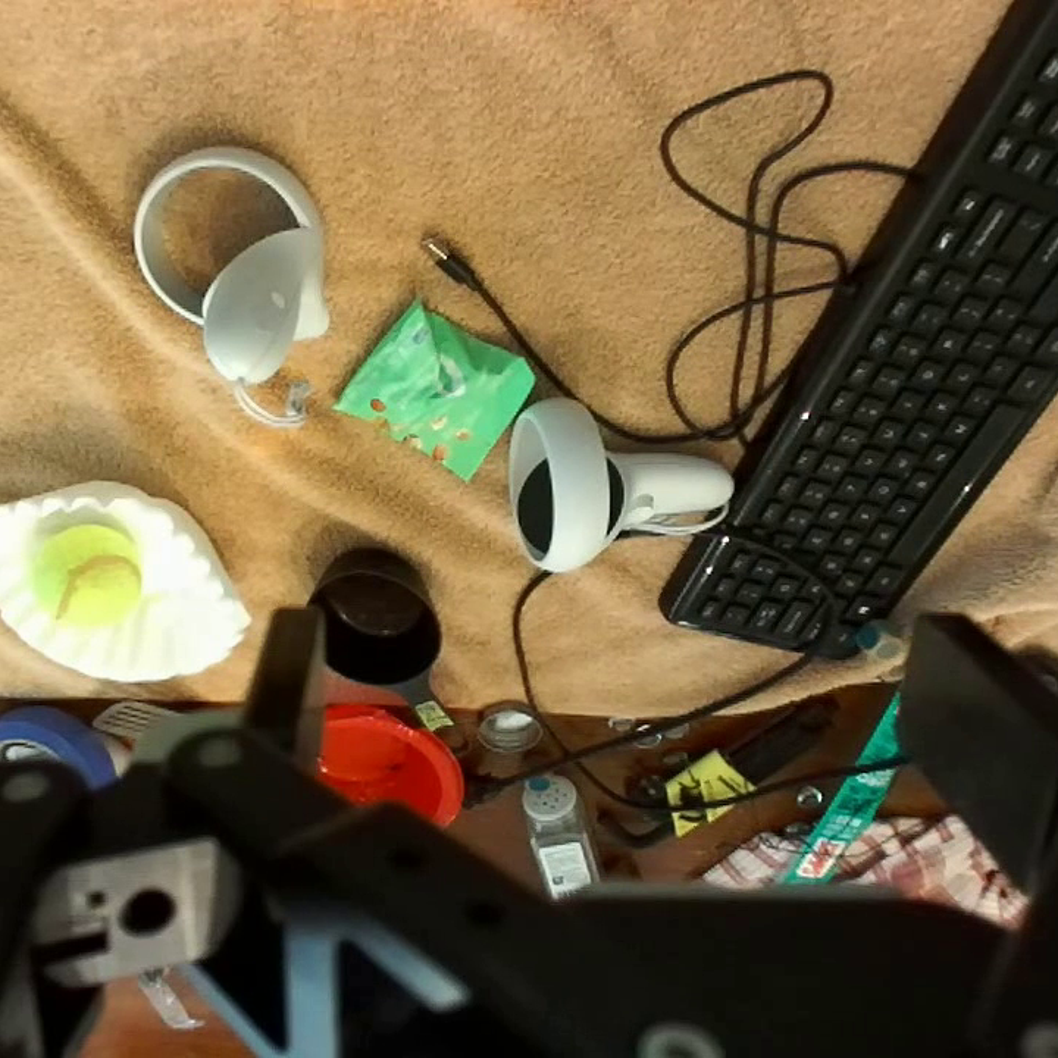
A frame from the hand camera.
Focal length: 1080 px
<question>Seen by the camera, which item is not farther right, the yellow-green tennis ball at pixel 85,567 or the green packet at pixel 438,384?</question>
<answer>the yellow-green tennis ball</answer>
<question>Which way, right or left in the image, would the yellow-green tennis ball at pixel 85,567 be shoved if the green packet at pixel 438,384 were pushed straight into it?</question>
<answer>left</answer>
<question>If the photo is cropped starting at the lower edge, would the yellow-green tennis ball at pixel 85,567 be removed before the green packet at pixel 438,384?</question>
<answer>yes</answer>
